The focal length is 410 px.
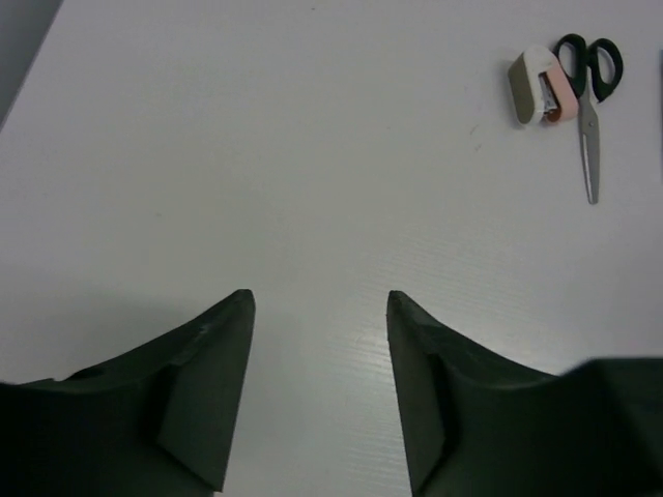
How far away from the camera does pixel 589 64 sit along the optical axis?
14.01 inches

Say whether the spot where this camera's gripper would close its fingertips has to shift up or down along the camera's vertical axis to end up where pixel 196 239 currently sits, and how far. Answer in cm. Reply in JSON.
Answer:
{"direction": "up", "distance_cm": 2.7}

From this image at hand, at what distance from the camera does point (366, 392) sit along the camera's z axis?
27.6 cm

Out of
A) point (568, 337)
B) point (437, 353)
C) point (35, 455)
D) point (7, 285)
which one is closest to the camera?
point (35, 455)

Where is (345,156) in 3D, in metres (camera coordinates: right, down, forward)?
(0.009, -0.076, 0.317)

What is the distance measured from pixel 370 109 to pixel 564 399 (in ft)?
1.05

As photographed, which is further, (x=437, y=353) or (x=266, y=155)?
(x=266, y=155)

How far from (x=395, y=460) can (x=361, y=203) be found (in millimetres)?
182

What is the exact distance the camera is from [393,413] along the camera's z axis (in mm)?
275

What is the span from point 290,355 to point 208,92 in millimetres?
213

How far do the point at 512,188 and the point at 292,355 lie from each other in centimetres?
21.6

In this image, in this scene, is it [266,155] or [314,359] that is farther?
[266,155]

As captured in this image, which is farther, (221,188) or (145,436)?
(221,188)

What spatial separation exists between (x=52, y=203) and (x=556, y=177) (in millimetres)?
389

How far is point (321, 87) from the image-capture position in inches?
12.97

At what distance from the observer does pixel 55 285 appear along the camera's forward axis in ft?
0.90

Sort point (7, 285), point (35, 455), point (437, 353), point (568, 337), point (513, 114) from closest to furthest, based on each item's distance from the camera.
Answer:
point (35, 455)
point (437, 353)
point (7, 285)
point (568, 337)
point (513, 114)

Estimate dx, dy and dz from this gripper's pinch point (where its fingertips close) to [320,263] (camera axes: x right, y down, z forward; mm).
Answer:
(-4, -9, 145)

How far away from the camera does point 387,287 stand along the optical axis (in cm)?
29.6

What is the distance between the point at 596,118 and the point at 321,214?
0.26 m

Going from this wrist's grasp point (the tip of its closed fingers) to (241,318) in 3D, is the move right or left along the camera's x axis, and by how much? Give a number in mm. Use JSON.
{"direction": "left", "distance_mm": 23}

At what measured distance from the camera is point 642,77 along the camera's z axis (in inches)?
14.38

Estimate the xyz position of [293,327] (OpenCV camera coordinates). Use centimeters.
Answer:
(-2.8, 5.1, 28.2)

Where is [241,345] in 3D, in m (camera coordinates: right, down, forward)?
(-0.029, 0.029, 0.127)

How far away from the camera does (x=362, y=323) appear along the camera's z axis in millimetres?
287

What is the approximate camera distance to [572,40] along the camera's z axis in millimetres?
359

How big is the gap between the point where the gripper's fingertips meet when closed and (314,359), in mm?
141
